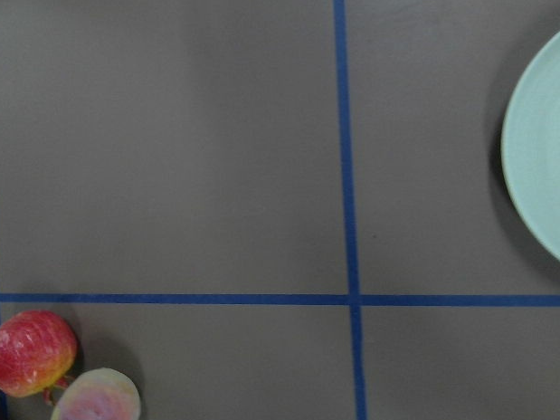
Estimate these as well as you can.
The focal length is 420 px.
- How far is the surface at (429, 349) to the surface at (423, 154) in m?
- 0.172 m.
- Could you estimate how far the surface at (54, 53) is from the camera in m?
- 0.432 m.
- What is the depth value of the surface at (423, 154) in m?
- 0.362 m.
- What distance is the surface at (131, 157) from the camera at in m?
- 0.420 m.
